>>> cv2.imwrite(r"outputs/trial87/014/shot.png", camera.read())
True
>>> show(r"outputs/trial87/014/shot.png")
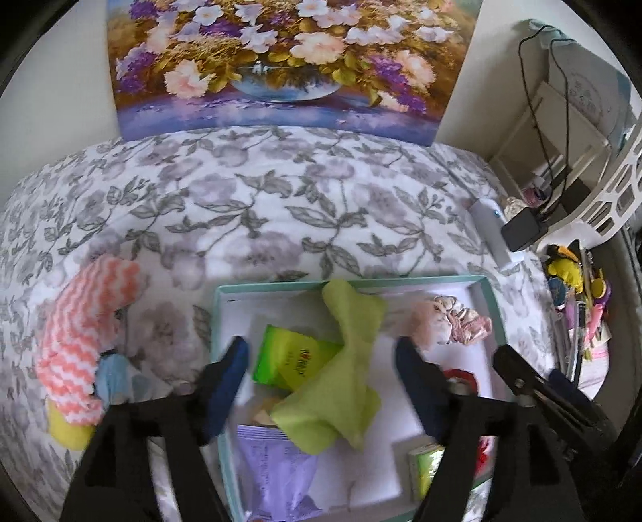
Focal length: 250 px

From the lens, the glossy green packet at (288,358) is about 17.7 cm away.
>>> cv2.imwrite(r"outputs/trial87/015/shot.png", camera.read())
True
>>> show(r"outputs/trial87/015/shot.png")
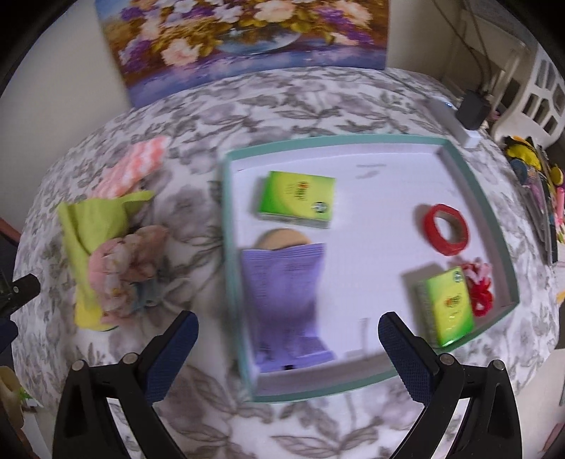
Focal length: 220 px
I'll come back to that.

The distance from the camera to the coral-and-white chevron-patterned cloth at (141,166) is 15.2 cm.
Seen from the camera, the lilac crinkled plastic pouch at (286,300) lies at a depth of 14.1 cm.
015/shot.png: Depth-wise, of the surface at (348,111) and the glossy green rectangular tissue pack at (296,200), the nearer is the glossy green rectangular tissue pack at (296,200).
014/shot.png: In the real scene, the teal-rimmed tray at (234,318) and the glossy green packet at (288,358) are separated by 6.4 cm, point to point.
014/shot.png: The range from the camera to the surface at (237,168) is 28.9 cm.
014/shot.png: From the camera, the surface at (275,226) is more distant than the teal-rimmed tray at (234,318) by 5.0 cm.
